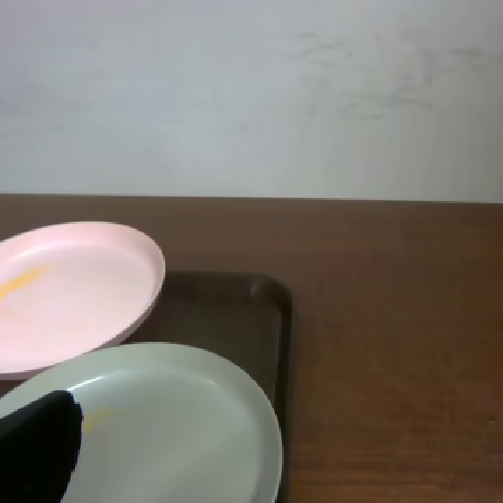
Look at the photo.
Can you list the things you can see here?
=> There is a pink plate, a pale grey-green plate, a dark tray, a brown wooden table, a pale wall and a black gripper finger.
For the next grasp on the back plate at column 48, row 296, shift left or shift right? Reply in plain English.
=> I'm going with left.
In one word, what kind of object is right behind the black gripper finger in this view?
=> Plate
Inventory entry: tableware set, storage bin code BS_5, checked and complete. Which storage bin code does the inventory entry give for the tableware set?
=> Bin code BS_5
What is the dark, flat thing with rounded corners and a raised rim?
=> It is a dark serving tray.
